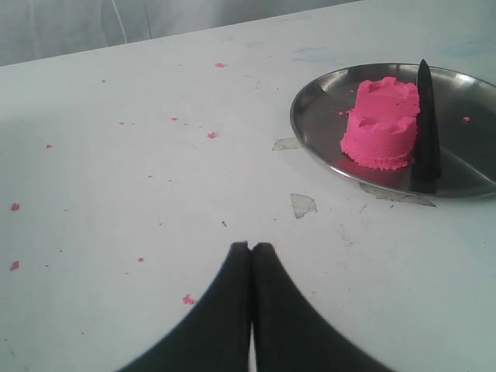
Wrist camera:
Left/right offset of the plate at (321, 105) with respect to the end effector?
Answer:
3.5 inches to the right.
Work out how far the gripper fingertips are from the black knife.
Answer:
About 11.9 inches.
